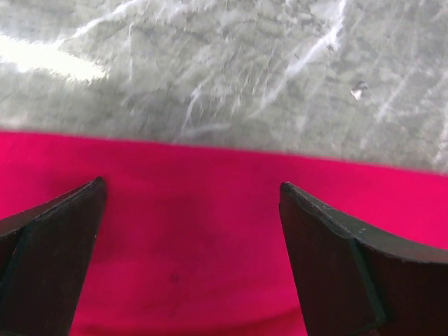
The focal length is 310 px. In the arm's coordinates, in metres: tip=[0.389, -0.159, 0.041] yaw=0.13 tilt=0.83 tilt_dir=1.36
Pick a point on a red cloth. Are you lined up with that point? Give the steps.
Red cloth: at (191, 260)
Where the gripper would land, going straight down: (180, 179)
Offset right in the picture ≈ 0.007 m
Offset up in the picture ≈ -0.048 m
Picture right, in the arm's axes = (cos(yaw), sin(yaw)) = (cos(0.13), sin(0.13)) = (0.992, 0.130)
Picture up, in the arm's axes = (-sin(yaw), cos(yaw)) = (-0.130, 0.992)
Move = offset right × picture right + offset up × picture up = 0.007 × (0.992, 0.130) + (-0.048) × (-0.130, 0.992) = (0.013, -0.047) m
Target = tip + move = (0.389, -0.159) + (0.013, -0.047) = (0.402, -0.206) m
Length of the move = √(0.013² + (-0.047)²) = 0.049 m
Lined up (within 0.02 m)? 0.049 ≥ 0.02, so no
